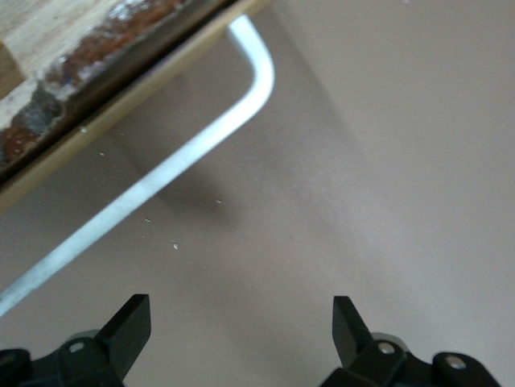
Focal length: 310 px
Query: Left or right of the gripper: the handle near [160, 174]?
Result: Left
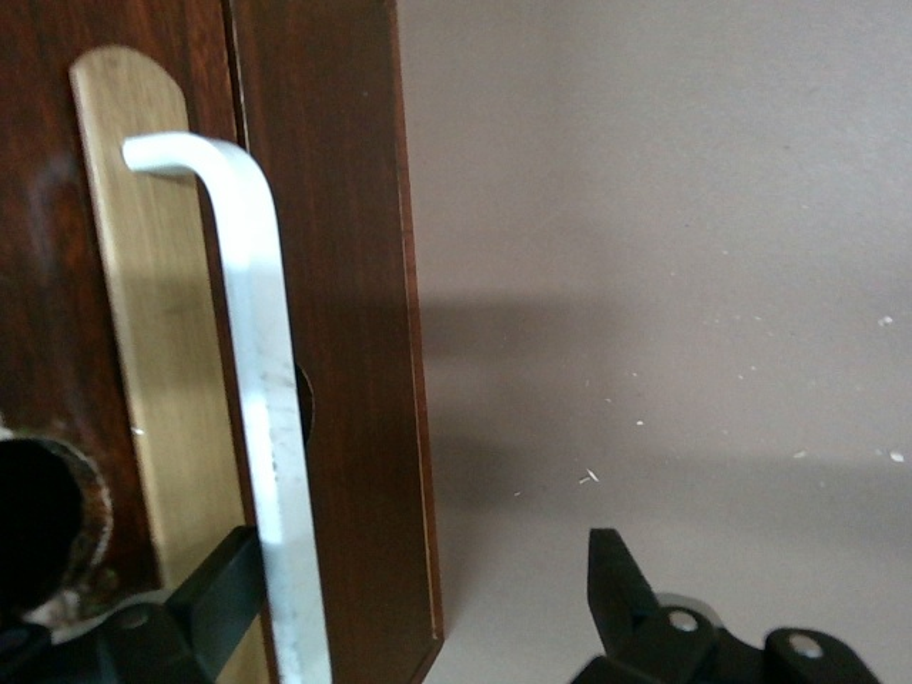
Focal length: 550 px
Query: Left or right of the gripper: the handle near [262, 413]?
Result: Left
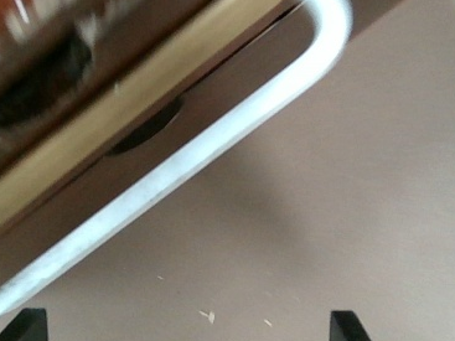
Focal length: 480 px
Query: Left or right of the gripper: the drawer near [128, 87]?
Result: Left
